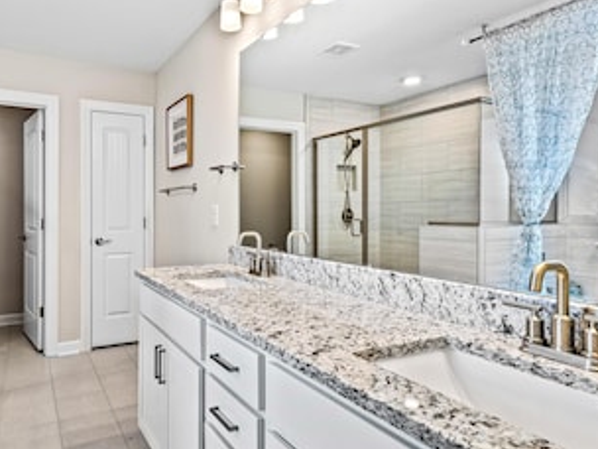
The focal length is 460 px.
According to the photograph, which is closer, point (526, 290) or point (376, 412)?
point (376, 412)

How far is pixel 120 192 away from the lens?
3.51 meters

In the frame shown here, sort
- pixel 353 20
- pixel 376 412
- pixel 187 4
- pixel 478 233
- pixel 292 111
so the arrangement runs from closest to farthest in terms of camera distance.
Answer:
1. pixel 376 412
2. pixel 478 233
3. pixel 353 20
4. pixel 292 111
5. pixel 187 4

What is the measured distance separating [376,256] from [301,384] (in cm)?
78

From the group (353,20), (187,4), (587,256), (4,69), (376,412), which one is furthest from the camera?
(4,69)

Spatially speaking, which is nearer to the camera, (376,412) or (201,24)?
(376,412)

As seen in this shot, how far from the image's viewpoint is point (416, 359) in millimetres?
1123

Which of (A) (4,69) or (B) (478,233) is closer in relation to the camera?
(B) (478,233)

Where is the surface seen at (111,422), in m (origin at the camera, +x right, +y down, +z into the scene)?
(-1.00, 1.03, 2.30)

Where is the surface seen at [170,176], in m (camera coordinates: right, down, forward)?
(-1.00, -0.37, 3.34)

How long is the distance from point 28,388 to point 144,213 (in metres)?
1.54

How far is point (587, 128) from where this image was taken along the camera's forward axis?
1.11 metres

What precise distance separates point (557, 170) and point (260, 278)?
4.11ft

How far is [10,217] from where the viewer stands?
410 centimetres

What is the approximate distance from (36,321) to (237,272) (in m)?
2.25

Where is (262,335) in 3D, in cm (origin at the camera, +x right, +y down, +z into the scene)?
(-10, 27, 111)

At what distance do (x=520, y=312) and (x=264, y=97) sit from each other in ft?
4.81

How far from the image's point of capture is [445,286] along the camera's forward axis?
54.1 inches

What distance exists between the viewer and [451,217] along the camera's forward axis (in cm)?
143

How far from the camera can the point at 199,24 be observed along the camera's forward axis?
9.10 feet

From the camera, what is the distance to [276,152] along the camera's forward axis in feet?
7.06

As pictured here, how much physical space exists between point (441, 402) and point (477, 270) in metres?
0.63

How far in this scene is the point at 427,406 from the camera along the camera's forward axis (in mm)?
763
